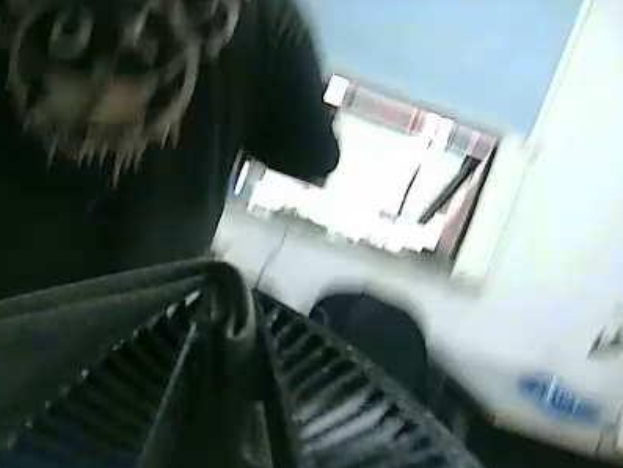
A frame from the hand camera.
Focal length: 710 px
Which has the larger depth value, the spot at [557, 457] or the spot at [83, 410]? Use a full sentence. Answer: As for the spot at [557, 457] and the spot at [83, 410], the farther away is the spot at [557, 457].
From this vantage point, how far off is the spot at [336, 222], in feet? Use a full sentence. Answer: The image puts the spot at [336, 222] at a depth of 7.7 feet.
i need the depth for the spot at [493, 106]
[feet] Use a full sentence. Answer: The estimated depth of the spot at [493, 106] from the camera is 7.7 feet.
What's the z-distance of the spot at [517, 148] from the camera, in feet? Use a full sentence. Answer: Looking through the camera, the spot at [517, 148] is about 7.8 feet away.
